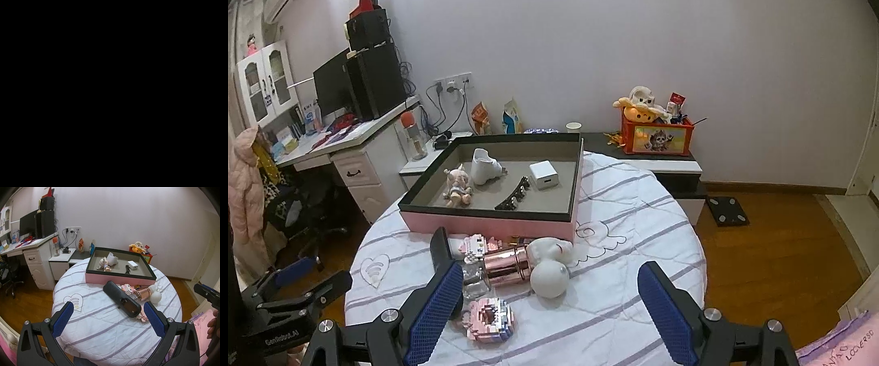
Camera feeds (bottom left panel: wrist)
Q1. What width must the gripper clear to close on the long black case located at (121, 298)? Answer in m.
A1. The width across the long black case located at (121, 298) works out to 0.045 metres.

